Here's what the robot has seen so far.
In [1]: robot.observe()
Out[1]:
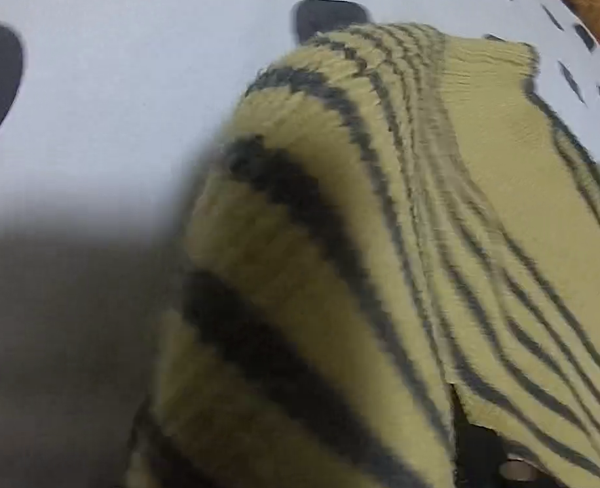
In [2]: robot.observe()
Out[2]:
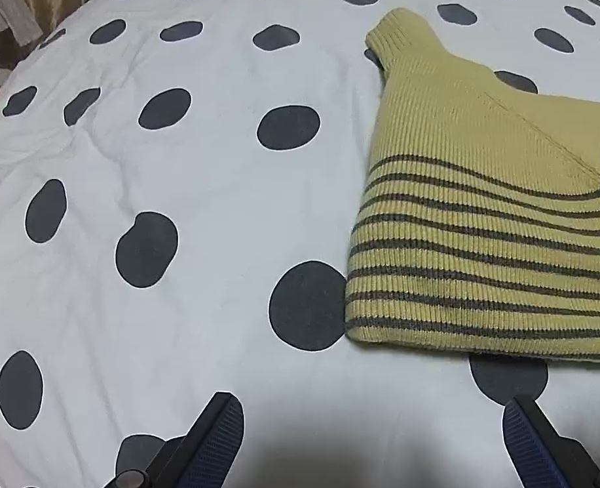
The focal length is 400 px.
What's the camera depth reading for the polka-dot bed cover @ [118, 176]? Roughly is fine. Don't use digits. Three hundred sixty-two millimetres
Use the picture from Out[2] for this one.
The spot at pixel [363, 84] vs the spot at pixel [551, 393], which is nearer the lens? The spot at pixel [551, 393]
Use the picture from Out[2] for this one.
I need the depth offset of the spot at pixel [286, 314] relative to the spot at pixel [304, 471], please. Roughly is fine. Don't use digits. Fifty-four millimetres
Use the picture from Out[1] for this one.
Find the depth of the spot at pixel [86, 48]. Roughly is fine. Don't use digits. One hundred seventeen millimetres
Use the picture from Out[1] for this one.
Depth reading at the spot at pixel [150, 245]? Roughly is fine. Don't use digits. One hundred eleven millimetres
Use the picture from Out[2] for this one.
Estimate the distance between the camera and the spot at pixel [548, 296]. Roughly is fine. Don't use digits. Two hundred forty-six millimetres
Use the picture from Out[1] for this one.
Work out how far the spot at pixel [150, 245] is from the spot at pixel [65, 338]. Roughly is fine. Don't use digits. Thirty-six millimetres
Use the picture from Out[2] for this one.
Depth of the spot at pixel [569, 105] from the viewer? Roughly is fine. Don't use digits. Three hundred forty-seven millimetres
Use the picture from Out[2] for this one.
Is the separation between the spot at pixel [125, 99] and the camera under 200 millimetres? No
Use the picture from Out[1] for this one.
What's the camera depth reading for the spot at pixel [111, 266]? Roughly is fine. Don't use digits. One hundred four millimetres
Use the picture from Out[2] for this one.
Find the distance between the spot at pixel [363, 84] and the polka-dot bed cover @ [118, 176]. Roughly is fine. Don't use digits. Two hundred fifty-eight millimetres
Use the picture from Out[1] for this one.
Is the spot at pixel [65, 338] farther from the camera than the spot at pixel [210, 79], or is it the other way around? The spot at pixel [210, 79]
